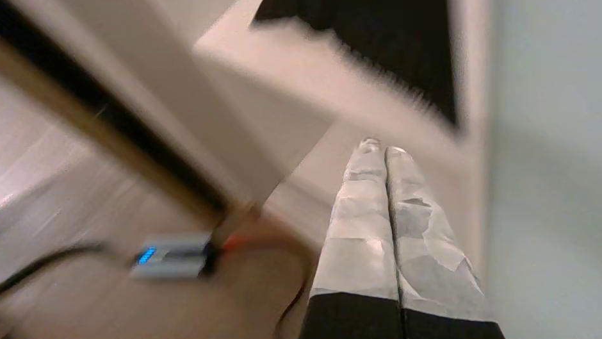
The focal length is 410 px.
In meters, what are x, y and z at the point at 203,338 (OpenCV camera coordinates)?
(-0.237, 0.418, 1.036)

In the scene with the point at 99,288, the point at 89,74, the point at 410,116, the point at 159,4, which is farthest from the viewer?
the point at 99,288

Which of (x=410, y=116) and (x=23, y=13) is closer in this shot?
(x=410, y=116)

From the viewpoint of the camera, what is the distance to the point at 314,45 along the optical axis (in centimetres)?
61.5

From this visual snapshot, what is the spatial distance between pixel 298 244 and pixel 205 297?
0.919ft

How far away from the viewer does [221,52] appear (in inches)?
26.88

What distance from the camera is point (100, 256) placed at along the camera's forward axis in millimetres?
1300

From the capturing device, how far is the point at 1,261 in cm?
144.1

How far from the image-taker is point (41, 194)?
1.558 meters

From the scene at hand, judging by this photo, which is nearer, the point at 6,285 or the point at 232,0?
the point at 232,0

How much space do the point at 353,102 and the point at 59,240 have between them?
4.077 ft

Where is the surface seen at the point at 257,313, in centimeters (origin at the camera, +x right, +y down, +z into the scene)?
(-10.5, 35.4, 101.8)

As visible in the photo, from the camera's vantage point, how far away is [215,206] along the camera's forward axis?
1.192m

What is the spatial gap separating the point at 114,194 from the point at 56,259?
0.259 metres

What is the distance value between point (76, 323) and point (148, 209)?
36.5 centimetres

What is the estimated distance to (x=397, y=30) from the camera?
0.430 metres

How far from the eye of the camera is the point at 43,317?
1.253 meters

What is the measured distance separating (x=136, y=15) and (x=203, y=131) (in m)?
0.253

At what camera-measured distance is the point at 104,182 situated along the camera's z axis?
146.9 centimetres

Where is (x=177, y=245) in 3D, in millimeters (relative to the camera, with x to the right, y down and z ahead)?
(-328, 206, 1144)

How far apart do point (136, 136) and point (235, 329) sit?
0.509 m

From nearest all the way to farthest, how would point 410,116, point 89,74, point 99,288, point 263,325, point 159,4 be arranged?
point 410,116 < point 159,4 < point 89,74 < point 263,325 < point 99,288

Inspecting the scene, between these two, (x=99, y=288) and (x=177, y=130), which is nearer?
(x=177, y=130)
